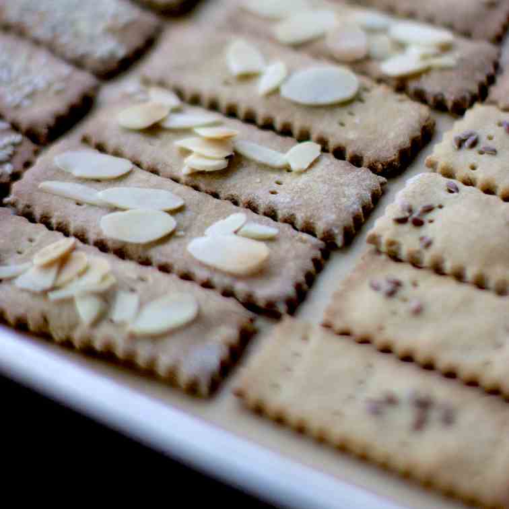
> What's the span of the toasted almond slice at 141,198 along its longest direction in m?
around 0.018 metres
> Length of the straight line joining the toasted almond slice at 141,198 and the rectangular cracker at 188,227 in m?
around 0.012 metres
